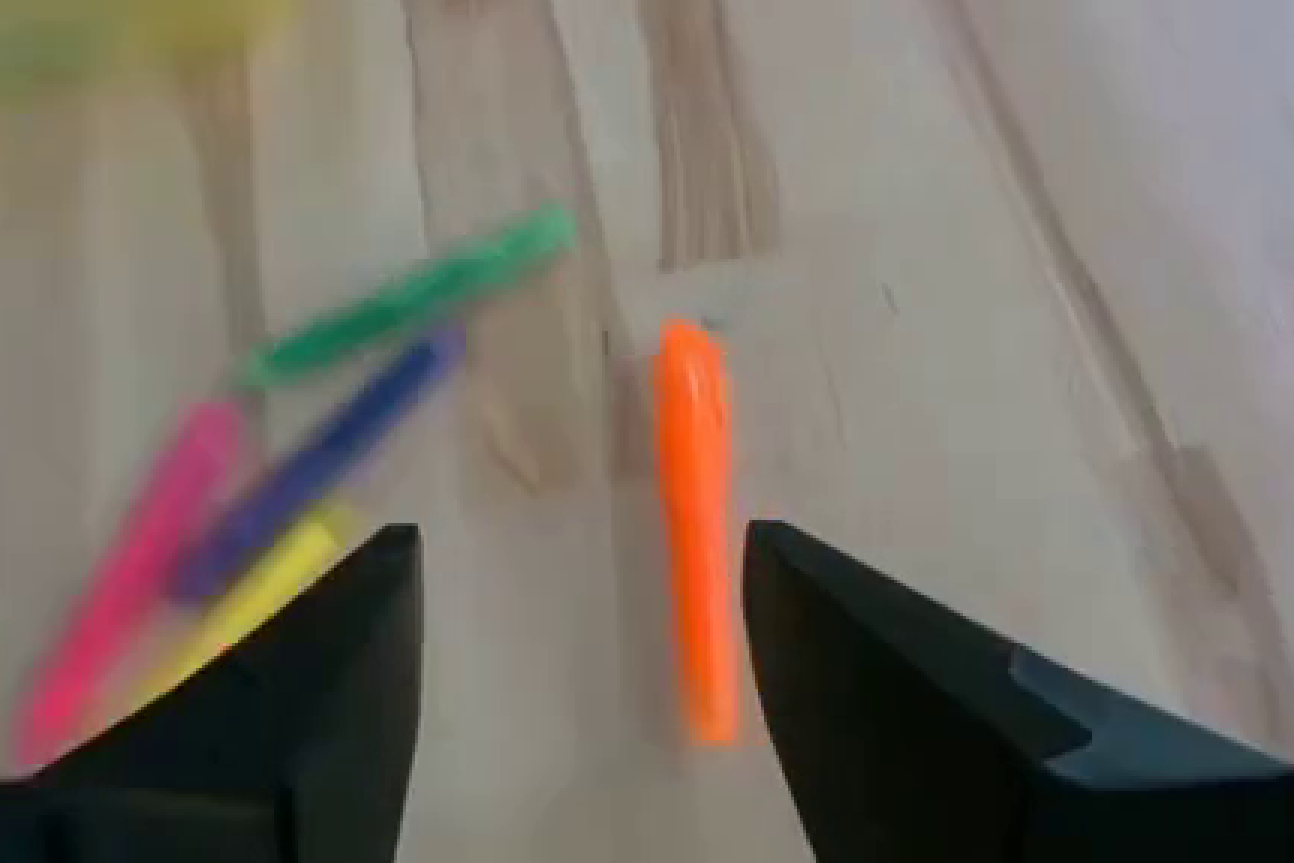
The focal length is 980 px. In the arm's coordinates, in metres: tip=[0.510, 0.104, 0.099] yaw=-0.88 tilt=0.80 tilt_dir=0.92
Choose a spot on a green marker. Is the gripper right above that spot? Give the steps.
Green marker: pixel (498, 260)
Where the gripper would land: (671, 694)
Gap right in the picture ~ -0.034 m
Gap up in the picture ~ 0.102 m
Picture right, in the arm's axes = (cos(yaw), sin(yaw)) = (cos(-0.88), sin(-0.88)) = (0.637, -0.771)
Picture up, in the arm's axes = (-sin(yaw), cos(yaw)) = (0.771, 0.637)
Move = gap right * picture right + gap up * picture up = -0.034 * (0.637, -0.771) + 0.102 * (0.771, 0.637) = (0.057, 0.091) m
New position = tip + move = (0.510, 0.104) + (0.057, 0.091) = (0.567, 0.195) m
Distance to move = sqrt(0.057**2 + 0.091**2) = 0.107 m
Lined up (within 0.02 m)? 0.107 >= 0.02, so no
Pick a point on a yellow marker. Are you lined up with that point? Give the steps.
Yellow marker: pixel (311, 536)
Where the gripper would land: (671, 694)
Gap right in the picture ~ -0.076 m
Gap up in the picture ~ 0.034 m
Picture right, in the arm's axes = (cos(yaw), sin(yaw)) = (cos(-0.88), sin(-0.88)) = (0.637, -0.771)
Picture up, in the arm's axes = (-sin(yaw), cos(yaw)) = (0.771, 0.637)
Move = gap right * picture right + gap up * picture up = -0.076 * (0.637, -0.771) + 0.034 * (0.771, 0.637) = (-0.022, 0.080) m
New position = tip + move = (0.510, 0.104) + (-0.022, 0.080) = (0.488, 0.184) m
Distance to move = sqrt((-0.022)**2 + 0.080**2) = 0.083 m
Lined up (within 0.02 m)? 0.083 >= 0.02, so no
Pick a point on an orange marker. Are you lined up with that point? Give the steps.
Orange marker: pixel (690, 368)
Where the gripper would land: (671, 694)
Gap right in the picture ~ 0.009 m
Gap up in the picture ~ 0.069 m
Picture right, in the arm's axes = (cos(yaw), sin(yaw)) = (cos(-0.88), sin(-0.88)) = (0.637, -0.771)
Picture up, in the arm's axes = (-sin(yaw), cos(yaw)) = (0.771, 0.637)
Move = gap right * picture right + gap up * picture up = 0.009 * (0.637, -0.771) + 0.069 * (0.771, 0.637) = (0.059, 0.037) m
New position = tip + move = (0.510, 0.104) + (0.059, 0.037) = (0.569, 0.141) m
Distance to move = sqrt(0.059**2 + 0.037**2) = 0.070 m
Lined up (within 0.02 m)? 0.070 >= 0.02, so no
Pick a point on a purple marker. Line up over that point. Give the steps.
Purple marker: pixel (344, 440)
Where the gripper would land: (671, 694)
Gap right in the picture ~ -0.069 m
Gap up in the picture ~ 0.057 m
Picture right, in the arm's axes = (cos(yaw), sin(yaw)) = (cos(-0.88), sin(-0.88)) = (0.637, -0.771)
Picture up, in the arm's axes = (-sin(yaw), cos(yaw)) = (0.771, 0.637)
Move = gap right * picture right + gap up * picture up = -0.069 * (0.637, -0.771) + 0.057 * (0.771, 0.637) = (0.000, 0.090) m
New position = tip + move = (0.510, 0.104) + (0.000, 0.090) = (0.510, 0.194) m
Distance to move = sqrt(0.000**2 + 0.090**2) = 0.090 m
Lined up before moving (within 0.02 m)? 0.090 >= 0.02, so no
